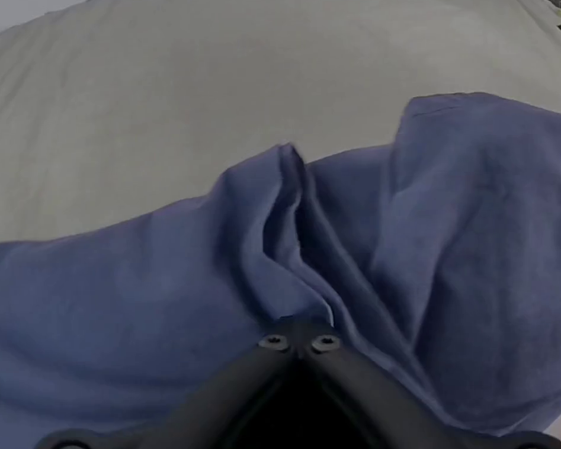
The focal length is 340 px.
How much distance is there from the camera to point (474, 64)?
0.963ft

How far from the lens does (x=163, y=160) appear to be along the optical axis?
0.209 meters

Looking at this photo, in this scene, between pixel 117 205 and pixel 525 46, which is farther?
pixel 525 46

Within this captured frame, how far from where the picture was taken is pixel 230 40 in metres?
0.336

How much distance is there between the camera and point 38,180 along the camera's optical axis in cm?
19.9

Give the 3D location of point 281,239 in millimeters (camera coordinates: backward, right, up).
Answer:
(-134, 0, -6)

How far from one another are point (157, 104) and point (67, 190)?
0.106 metres

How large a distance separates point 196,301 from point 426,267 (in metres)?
0.091

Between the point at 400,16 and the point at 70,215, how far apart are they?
1.506 ft

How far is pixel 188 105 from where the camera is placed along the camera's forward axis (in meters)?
0.251

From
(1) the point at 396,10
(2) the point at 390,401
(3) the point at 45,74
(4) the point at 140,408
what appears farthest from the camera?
(1) the point at 396,10

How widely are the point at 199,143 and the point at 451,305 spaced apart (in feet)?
0.591

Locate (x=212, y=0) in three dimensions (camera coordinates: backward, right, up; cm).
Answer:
(-47.8, -12.3, 37.6)

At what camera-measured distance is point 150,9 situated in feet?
1.561

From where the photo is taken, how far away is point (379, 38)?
33.3cm

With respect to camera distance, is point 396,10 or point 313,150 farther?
point 396,10

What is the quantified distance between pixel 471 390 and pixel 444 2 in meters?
0.598

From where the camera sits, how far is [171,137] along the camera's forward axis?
0.738 ft

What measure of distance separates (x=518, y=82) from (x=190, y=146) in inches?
12.96

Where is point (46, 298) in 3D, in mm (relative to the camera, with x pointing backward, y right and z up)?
(-133, -109, -38)

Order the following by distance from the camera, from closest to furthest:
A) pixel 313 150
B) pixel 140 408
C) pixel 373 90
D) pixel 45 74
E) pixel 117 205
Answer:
pixel 140 408 < pixel 117 205 < pixel 313 150 < pixel 373 90 < pixel 45 74

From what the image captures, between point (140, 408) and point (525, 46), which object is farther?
point (525, 46)

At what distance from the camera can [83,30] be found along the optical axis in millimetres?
431
